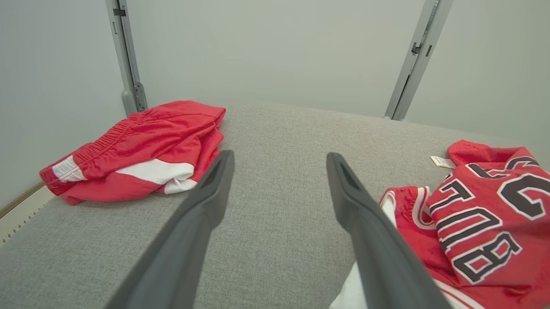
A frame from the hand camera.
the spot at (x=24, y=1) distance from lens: 41.9 cm
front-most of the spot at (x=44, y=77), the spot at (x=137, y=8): the spot at (x=44, y=77)
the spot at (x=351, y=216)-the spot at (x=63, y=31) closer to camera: the spot at (x=351, y=216)
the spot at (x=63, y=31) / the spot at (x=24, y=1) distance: 10.1 cm
